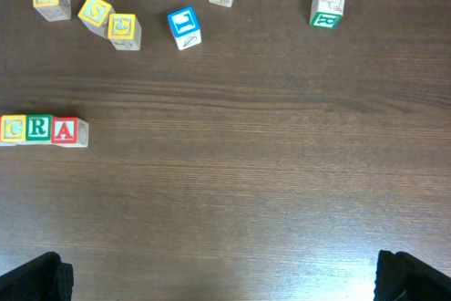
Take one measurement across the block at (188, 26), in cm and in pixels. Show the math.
True span: about 3.1 cm
Edge pixels: (172, 33), (197, 23)
Span in pixels = sqrt((197 - 172)^2 + (33 - 23)^2) = 27 px
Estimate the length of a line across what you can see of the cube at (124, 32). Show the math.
True span: about 3.7 cm
Edge pixels: (108, 32), (140, 32)
Span in pixels = 140 - 108 = 32 px
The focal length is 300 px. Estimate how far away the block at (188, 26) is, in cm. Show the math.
Depth = focal length * true span / span in pixels = 300 * 3.1 / 27 = 34.4 cm
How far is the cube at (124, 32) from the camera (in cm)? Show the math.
Depth = focal length * true span / span in pixels = 300 * 3.7 / 32 = 34.7 cm
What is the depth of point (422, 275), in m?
0.074
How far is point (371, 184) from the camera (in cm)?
34.7
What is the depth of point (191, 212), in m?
0.352
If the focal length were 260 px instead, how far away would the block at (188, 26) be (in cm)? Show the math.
Depth = focal length * true span / span in pixels = 260 * 3.1 / 27 = 29.9 cm
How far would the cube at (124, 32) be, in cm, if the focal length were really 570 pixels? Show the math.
Depth = focal length * true span / span in pixels = 570 * 3.7 / 32 = 65.9 cm
